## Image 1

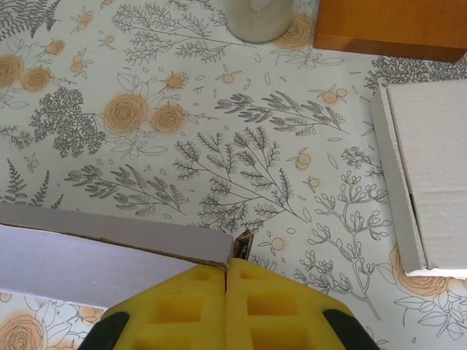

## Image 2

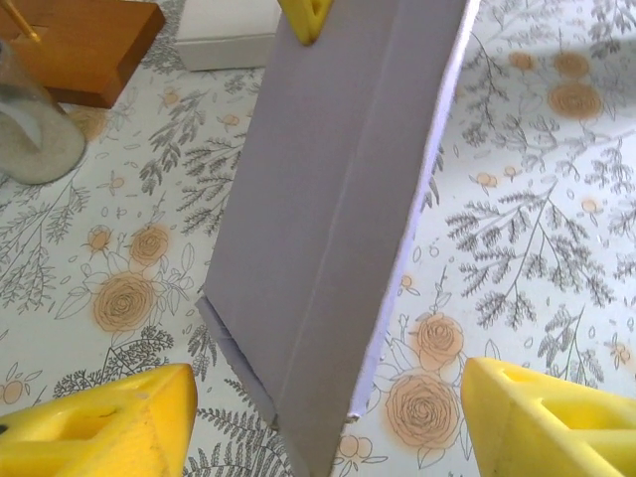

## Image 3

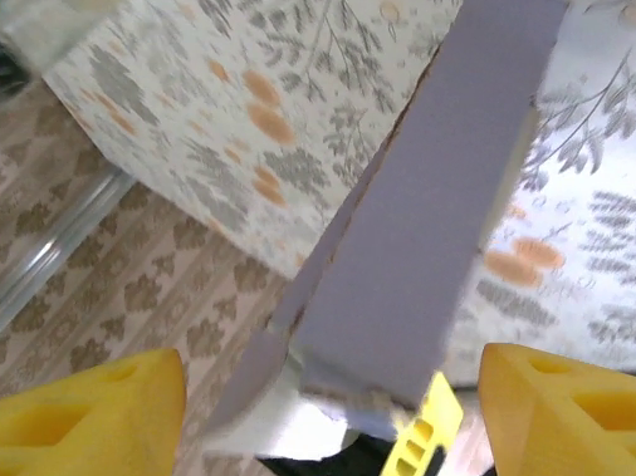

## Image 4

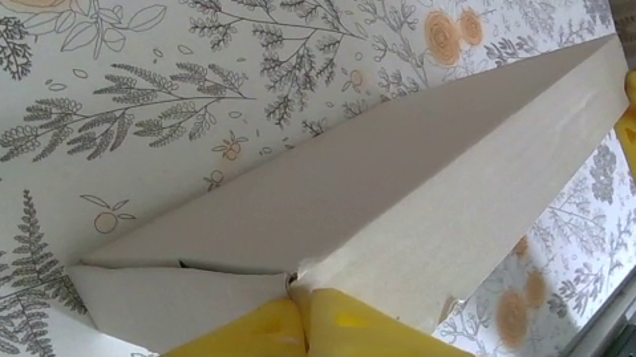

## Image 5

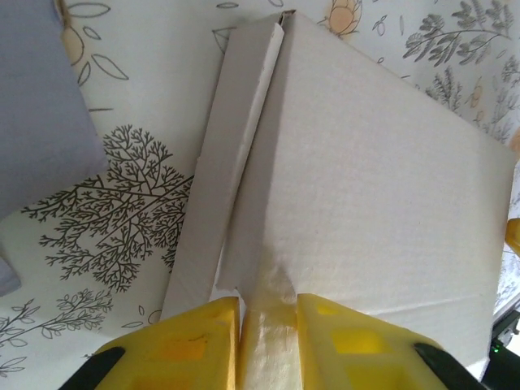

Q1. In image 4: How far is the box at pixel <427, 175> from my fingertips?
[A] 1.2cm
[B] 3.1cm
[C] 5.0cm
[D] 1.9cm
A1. [C] 5.0cm

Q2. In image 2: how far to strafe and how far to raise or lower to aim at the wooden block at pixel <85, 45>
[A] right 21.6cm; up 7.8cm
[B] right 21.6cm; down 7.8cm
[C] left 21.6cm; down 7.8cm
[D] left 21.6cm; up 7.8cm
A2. [D] left 21.6cm; up 7.8cm

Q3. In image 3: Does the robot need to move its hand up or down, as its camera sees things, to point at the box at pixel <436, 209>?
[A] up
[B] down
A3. [A] up

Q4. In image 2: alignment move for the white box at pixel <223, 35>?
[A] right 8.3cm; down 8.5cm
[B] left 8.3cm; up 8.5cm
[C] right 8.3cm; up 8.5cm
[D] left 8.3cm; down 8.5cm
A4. [B] left 8.3cm; up 8.5cm

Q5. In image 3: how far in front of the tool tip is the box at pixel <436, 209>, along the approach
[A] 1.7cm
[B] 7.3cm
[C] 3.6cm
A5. [C] 3.6cm

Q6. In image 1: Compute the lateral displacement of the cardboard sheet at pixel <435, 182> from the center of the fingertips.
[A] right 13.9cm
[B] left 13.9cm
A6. [A] right 13.9cm

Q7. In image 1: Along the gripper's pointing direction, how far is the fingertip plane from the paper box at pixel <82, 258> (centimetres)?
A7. 0.6cm

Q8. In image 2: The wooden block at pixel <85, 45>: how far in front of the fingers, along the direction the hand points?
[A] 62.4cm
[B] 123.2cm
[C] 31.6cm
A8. [C] 31.6cm

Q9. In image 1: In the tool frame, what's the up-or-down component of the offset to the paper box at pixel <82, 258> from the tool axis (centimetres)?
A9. up 0.2cm

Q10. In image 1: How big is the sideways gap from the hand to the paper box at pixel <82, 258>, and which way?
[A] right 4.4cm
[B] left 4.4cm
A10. [B] left 4.4cm

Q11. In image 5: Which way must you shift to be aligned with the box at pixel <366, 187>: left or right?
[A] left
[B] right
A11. [B] right

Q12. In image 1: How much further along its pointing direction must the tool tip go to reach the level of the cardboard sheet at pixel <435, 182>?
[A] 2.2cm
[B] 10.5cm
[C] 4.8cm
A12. [B] 10.5cm

